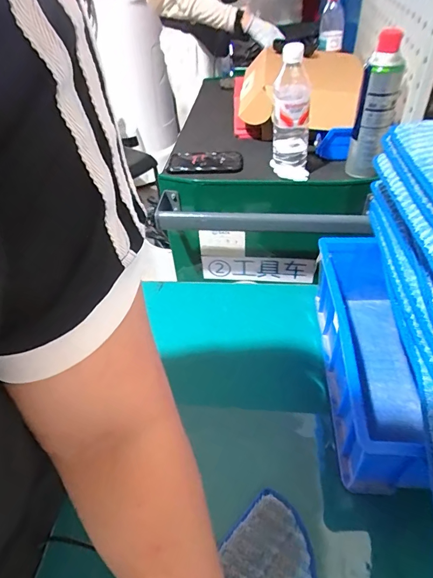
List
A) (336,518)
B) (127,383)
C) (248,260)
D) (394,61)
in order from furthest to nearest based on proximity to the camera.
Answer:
(248,260) → (394,61) → (336,518) → (127,383)

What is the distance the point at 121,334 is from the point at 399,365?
50.5 centimetres

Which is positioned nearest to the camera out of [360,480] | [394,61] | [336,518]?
[360,480]

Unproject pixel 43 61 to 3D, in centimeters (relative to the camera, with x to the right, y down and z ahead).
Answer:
(-5.7, -7.5, 12.4)

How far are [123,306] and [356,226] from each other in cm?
60.3

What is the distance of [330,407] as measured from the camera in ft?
1.70

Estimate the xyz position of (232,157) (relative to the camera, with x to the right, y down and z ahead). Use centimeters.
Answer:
(3.4, -28.5, 82.1)

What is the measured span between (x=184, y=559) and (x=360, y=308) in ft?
1.68

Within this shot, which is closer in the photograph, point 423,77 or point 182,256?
point 423,77

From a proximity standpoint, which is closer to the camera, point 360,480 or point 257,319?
point 360,480

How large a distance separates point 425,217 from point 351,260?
0.643 ft

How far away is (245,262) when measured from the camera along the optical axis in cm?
88.9

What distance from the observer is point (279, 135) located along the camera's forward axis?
2.332 feet

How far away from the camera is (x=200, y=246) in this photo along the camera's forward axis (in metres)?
0.86

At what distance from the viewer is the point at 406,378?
55.3 cm

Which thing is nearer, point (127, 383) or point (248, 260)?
point (127, 383)

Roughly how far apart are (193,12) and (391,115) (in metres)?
0.87

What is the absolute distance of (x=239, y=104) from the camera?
95.8 cm

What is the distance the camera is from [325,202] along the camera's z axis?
2.361 ft

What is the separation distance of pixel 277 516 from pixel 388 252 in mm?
371

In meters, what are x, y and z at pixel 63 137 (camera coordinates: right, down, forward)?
(-0.056, -0.056, 0.140)

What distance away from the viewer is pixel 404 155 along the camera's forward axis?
47.2 cm

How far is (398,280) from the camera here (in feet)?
1.63
